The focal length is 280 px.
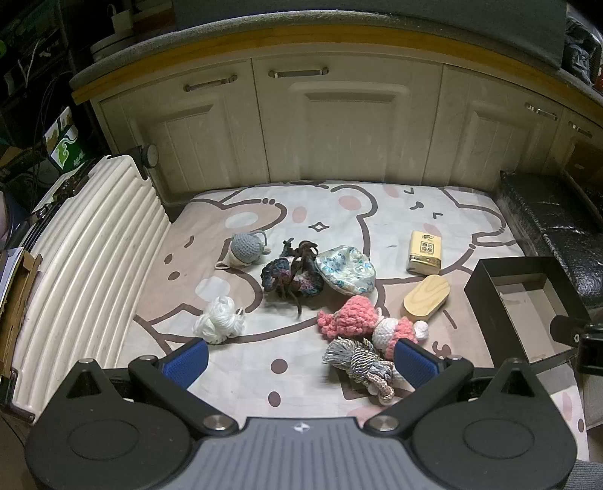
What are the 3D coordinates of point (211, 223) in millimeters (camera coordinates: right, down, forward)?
(-180, -103, 545)

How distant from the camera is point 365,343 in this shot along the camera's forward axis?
0.323m

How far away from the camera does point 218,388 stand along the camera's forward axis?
32.7 centimetres

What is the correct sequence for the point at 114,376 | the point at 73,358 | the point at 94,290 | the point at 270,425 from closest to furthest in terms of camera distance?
the point at 270,425 → the point at 114,376 → the point at 73,358 → the point at 94,290

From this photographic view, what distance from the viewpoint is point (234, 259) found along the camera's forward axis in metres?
0.440

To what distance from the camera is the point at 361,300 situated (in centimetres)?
34.0

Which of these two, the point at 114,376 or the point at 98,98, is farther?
the point at 98,98

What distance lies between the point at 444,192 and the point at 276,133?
0.391 metres

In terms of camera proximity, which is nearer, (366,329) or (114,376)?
(114,376)

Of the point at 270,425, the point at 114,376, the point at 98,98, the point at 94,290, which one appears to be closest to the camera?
the point at 270,425

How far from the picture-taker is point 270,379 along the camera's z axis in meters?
0.331

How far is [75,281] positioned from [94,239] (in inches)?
2.93

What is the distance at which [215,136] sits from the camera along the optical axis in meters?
0.516

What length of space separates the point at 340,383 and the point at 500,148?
23.86 inches

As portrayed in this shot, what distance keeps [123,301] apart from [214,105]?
1.323ft

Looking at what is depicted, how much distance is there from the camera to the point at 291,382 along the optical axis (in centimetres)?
32.7

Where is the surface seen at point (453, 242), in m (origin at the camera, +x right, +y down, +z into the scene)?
(0.288, -0.059, 0.467)

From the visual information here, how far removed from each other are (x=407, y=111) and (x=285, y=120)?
0.243 metres

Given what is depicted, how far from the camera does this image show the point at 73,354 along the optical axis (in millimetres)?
280

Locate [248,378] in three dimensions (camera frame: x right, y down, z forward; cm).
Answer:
(-6.5, 13.1, 33.4)

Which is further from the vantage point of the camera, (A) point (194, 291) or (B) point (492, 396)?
(A) point (194, 291)

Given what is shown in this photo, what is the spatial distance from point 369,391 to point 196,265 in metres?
0.352

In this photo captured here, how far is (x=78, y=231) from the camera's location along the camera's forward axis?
303 mm
